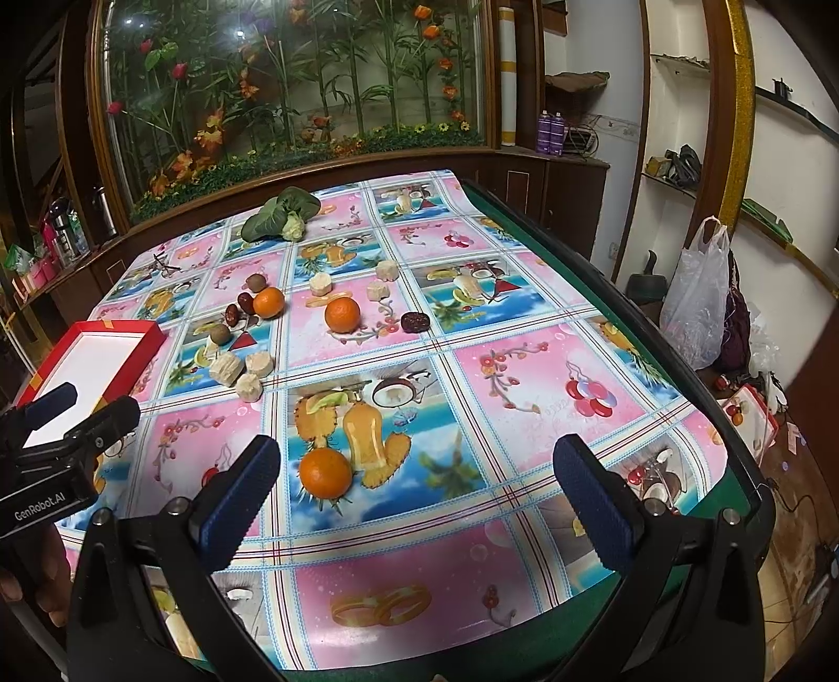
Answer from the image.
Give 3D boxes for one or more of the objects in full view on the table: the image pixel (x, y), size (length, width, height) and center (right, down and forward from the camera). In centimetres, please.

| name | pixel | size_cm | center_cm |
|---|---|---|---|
| orange fruit | [324, 473] | [3.0, 2.5, 2.4] | [-5.2, 7.9, 16.9] |

